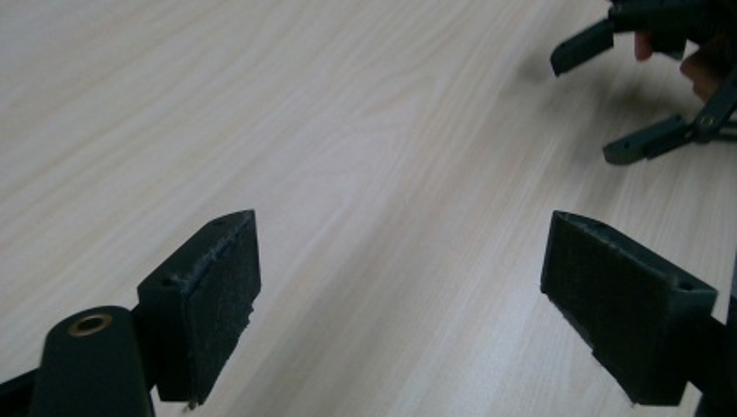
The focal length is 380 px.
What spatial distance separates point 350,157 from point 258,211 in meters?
0.068

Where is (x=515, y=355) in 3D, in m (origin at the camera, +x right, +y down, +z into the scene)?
(0.077, 0.077, 0.199)

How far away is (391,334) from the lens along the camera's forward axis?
194mm

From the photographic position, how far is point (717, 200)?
0.271 metres

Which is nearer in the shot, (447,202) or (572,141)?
(447,202)

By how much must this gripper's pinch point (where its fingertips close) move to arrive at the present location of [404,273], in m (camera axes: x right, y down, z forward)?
(0.010, 0.029, 0.097)

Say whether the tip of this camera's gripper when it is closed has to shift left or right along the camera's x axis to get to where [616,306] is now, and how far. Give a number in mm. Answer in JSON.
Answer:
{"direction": "right", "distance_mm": 39}

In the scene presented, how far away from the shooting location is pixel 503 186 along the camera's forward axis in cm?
24.9

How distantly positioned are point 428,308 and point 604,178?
0.167 metres

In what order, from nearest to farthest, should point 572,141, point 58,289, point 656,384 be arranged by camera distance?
point 656,384 < point 58,289 < point 572,141

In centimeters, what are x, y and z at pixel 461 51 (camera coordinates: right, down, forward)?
(7.6, -12.9, 30.7)

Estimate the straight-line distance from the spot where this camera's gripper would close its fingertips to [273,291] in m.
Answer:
0.107

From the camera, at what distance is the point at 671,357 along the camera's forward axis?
0.065 metres

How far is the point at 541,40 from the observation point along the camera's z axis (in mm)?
328

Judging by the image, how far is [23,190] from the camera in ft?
0.656

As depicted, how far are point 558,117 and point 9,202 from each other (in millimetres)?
352

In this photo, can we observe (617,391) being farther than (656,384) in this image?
Yes

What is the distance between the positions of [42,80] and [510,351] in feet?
1.048

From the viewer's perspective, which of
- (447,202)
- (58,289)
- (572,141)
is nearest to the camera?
(58,289)

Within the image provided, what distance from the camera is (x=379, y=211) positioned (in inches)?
8.95

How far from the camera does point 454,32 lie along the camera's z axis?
31.7 cm

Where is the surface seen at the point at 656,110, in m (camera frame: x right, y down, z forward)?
(0.236, -0.081, 0.308)

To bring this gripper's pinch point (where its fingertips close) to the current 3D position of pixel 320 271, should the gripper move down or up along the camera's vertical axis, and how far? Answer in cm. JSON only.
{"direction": "down", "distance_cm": 2.7}

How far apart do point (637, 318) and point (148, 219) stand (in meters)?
0.215

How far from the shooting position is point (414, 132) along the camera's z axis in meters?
0.260

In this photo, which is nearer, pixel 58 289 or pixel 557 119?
pixel 58 289

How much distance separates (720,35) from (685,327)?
266 millimetres
